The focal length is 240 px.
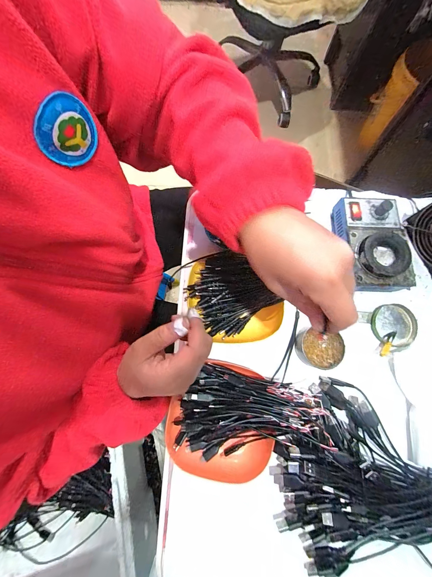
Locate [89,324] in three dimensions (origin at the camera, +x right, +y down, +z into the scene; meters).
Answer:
(-0.133, 0.038, 0.250)

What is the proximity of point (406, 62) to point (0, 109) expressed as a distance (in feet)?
4.342

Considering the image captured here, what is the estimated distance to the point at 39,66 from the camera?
159 millimetres

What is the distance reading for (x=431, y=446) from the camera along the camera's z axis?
1.085ft

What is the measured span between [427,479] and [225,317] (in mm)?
337

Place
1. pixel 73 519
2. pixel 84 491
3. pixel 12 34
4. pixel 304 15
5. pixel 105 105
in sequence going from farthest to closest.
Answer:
pixel 304 15, pixel 73 519, pixel 84 491, pixel 105 105, pixel 12 34

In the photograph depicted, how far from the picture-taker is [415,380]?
364 mm

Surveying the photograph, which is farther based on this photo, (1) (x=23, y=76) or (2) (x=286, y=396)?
(2) (x=286, y=396)

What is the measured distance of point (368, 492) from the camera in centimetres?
29.0

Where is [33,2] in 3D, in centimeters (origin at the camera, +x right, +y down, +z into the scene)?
(-11.2, -17.5, 14.6)

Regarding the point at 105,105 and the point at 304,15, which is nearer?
the point at 105,105

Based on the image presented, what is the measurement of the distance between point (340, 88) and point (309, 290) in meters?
1.593

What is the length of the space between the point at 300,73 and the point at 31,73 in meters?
1.466

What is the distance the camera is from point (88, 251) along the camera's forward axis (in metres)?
0.233

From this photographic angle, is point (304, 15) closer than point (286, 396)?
No

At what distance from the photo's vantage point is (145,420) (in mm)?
282

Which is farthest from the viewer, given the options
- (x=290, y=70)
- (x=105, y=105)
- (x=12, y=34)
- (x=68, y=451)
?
(x=290, y=70)

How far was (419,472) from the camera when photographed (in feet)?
1.041

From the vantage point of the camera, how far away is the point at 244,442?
319mm

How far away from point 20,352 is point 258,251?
0.681 feet

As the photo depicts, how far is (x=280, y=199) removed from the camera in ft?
0.638

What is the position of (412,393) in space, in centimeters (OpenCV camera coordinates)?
(29.3, 15.6, 35.4)

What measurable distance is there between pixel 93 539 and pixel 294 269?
82.2cm
